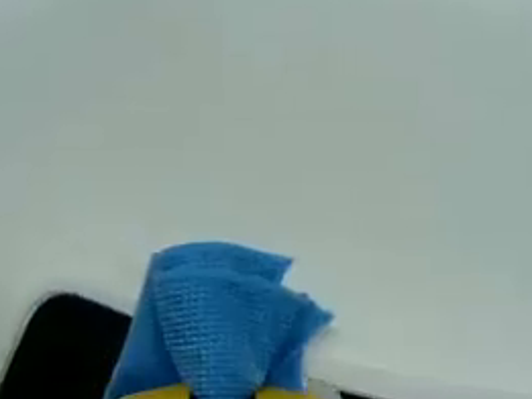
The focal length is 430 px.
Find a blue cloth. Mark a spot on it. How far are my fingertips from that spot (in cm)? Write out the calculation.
Where the fingertips would meet: pixel (239, 372), depth: about 12.8 cm
Blue cloth: pixel (221, 328), depth: about 10.6 cm
Ahead = object depth - fingertip depth = 10.6 - 12.8 = -2.2 cm
Right of the fingertips: about -0.7 cm
Down from the fingertips: about -2.2 cm
Total distance = sqrt(ahead^2 + right^2 + down^2) = sqrt((-2.2)^2 + (-0.7)^2 + (-2.2)^2) = 3.2 cm
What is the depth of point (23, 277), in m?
0.164
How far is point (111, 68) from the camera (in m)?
0.211
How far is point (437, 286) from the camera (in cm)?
13.3
